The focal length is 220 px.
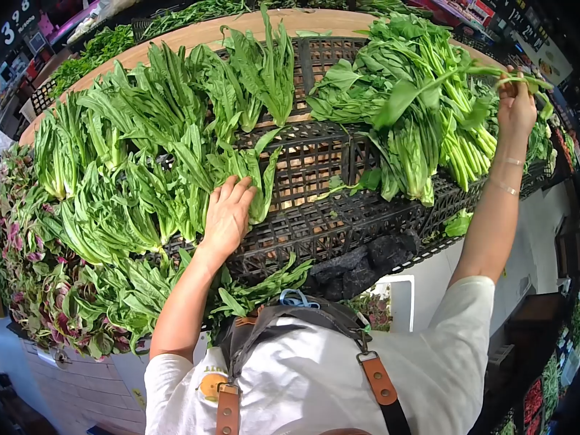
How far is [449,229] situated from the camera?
0.55m

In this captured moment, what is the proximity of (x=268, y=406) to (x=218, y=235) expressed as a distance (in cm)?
25.7

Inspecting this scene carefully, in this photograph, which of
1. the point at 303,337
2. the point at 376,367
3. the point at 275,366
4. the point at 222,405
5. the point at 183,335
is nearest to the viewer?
the point at 222,405

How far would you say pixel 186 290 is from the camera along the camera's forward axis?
0.30 metres

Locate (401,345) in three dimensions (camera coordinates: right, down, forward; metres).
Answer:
(0.138, 0.154, 0.211)

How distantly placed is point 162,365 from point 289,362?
181 millimetres

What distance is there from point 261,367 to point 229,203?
0.25 metres

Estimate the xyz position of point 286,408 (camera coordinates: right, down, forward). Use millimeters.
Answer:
(-2, 174, 147)

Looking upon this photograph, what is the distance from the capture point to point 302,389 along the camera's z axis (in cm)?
16.6

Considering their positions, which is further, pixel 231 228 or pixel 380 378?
pixel 231 228

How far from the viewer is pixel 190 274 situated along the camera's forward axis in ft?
1.03

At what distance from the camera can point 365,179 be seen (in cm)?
51.6

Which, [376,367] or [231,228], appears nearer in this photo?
[376,367]

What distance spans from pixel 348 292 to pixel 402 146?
12.68 inches

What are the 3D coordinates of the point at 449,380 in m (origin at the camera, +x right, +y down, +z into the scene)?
(0.158, 0.155, 0.126)

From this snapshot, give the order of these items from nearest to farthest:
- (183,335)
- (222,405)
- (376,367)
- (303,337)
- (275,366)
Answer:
(222,405)
(376,367)
(275,366)
(303,337)
(183,335)

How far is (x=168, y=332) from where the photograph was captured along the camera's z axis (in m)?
0.27

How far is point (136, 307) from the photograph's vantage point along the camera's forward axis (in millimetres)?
319

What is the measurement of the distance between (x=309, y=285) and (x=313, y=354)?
310mm

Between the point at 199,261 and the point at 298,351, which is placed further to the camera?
the point at 199,261

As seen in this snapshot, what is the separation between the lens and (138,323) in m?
0.33

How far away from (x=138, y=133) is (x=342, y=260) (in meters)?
0.50

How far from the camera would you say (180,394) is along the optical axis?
168 millimetres
